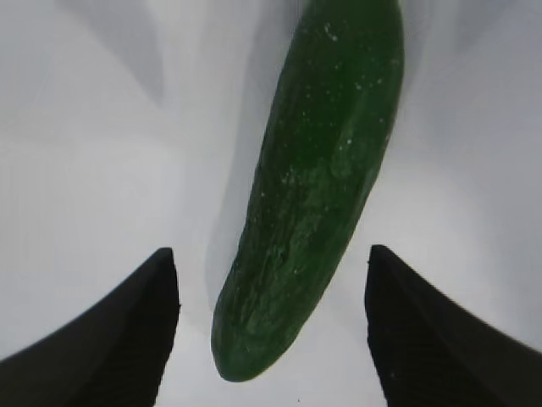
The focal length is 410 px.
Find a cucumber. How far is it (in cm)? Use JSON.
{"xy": [334, 109], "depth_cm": 12.4}
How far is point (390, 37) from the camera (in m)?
0.122
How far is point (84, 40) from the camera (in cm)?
16.4
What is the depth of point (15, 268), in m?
0.220
